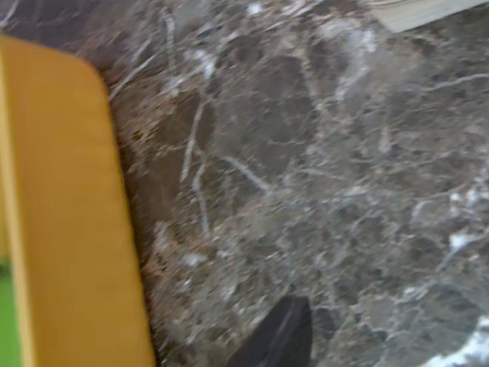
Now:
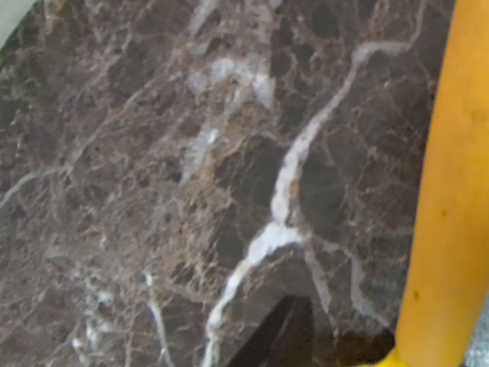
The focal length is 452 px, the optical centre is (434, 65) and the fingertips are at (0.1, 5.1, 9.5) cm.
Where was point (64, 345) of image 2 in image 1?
[443, 194]
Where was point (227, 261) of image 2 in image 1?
out of view
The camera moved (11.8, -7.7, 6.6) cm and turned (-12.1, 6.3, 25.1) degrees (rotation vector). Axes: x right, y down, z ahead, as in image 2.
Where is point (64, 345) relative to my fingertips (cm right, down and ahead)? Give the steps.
Match in image 1: (443, 194)
Lens distortion: small
With the camera's turn undone = (443, 194) rotated by (12.1, -6.3, -25.1) degrees = (427, 93)
Parallax in x = 427 − 64 = 363 px
Pixels from centre = 427 − 434 = -7 px
Depth = (focal length × move right − pixels from centre × move ahead) / parallax = (452 × 11.8 − (-7) × 6.6) / 363 = (5333.6 − (-46.2)) / 363 = 5379.8 / 363 = 14.8 cm
Right of the camera ≈ -12.2 cm
Down from the camera ≈ 8.6 cm
Offset = (right, down, depth) − fingertips = (-12.2, 8.6, 14.8) − (0.1, 5.1, 9.5) = (-12.3, 3.5, 5.3) cm
Between the fingers? no
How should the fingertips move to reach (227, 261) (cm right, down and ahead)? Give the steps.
Match in image 1: out of view, so can't triangulate
Depth by eye ≈ 13.0 cm
Right of the camera ≈ -6.0 cm
Down from the camera ≈ 5.3 cm
Offset = (right, down, depth) − fingertips = (-6.0, 5.3, 13.0) − (0.1, 5.1, 9.5) = (-6.1, 0.2, 3.5) cm
Between the fingers? no
